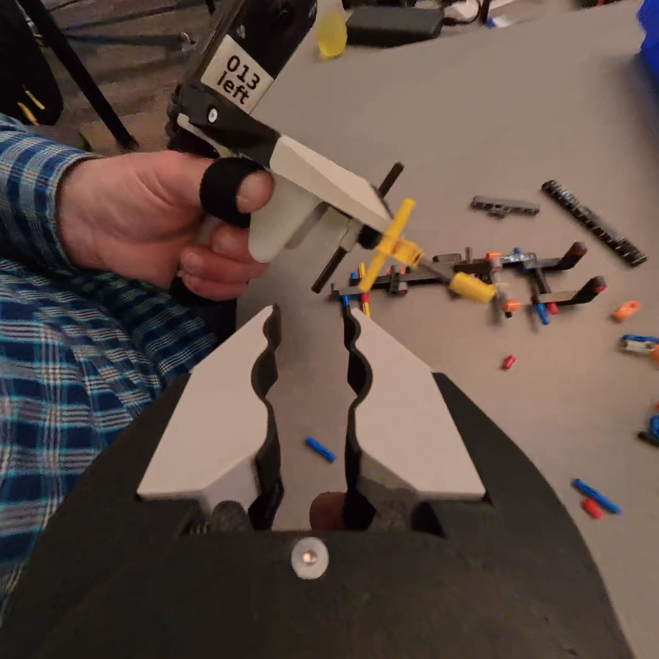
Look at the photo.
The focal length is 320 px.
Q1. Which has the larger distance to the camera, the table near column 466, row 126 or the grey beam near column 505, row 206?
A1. the table

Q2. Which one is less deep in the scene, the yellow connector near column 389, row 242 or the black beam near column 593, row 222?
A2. the yellow connector

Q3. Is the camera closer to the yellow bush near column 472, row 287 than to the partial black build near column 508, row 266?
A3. yes

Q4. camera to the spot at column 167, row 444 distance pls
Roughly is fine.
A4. 7 cm

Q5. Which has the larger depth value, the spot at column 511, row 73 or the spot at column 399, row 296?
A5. the spot at column 511, row 73

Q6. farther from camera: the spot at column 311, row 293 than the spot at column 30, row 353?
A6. yes

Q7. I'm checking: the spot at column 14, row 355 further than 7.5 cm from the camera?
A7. yes

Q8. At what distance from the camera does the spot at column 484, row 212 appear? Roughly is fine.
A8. 30 cm

